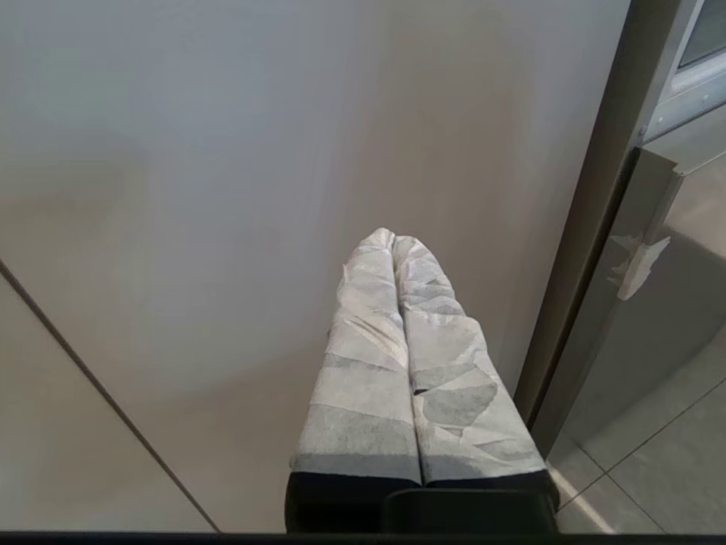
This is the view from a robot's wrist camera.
Q1. Say the depth of point (349, 222).
a. 39.8cm
b. 26.2cm
c. 17.2cm
A1. a

Q2. nearer the camera? point (435, 177) or point (184, 160)
a. point (435, 177)
b. point (184, 160)
A2. b

Q3. What's the 3D distance point (461, 92) to point (269, 177)?
a. 10.4cm
b. 16.5cm
A3. b

Q4. between point (461, 92) and point (317, 36) which is further from camera
a. point (461, 92)
b. point (317, 36)
A4. a

